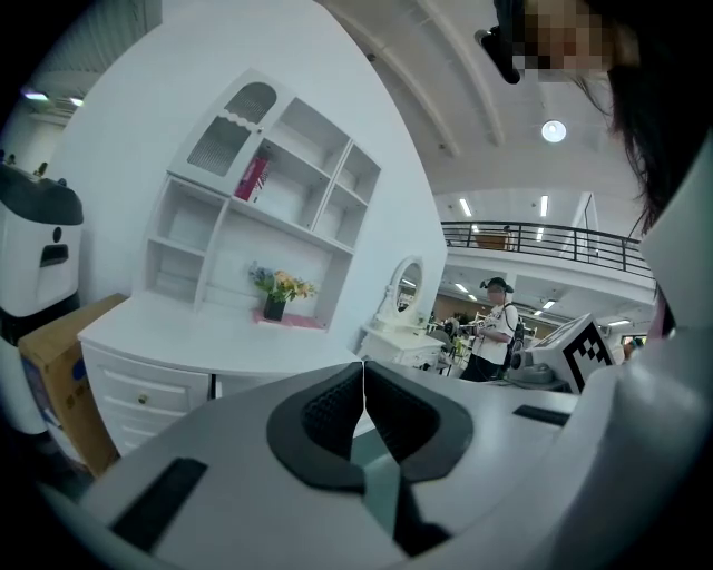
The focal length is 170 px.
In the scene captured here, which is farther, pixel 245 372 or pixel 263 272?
pixel 263 272

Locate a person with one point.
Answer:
(495, 334)

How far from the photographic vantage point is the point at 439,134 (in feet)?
12.13

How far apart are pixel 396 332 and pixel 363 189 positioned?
1.32m

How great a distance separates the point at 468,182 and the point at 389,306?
543.5cm

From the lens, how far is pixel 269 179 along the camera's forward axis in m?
0.81

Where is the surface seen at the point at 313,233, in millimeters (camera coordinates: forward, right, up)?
(822, -231, 252)

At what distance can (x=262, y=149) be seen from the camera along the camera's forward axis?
2.088ft

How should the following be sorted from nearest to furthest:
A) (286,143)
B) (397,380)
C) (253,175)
(397,380)
(253,175)
(286,143)

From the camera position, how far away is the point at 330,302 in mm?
1046

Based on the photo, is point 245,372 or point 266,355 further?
point 266,355

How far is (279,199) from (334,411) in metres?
1.07

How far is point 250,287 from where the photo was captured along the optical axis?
0.86m

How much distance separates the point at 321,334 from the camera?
3.112 feet

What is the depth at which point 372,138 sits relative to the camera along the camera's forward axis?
3.832 feet

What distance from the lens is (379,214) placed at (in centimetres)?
137.8

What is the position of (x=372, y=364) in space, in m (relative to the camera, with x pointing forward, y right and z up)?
(0.100, 0.009, -0.052)

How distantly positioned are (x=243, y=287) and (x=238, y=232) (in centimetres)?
30.9
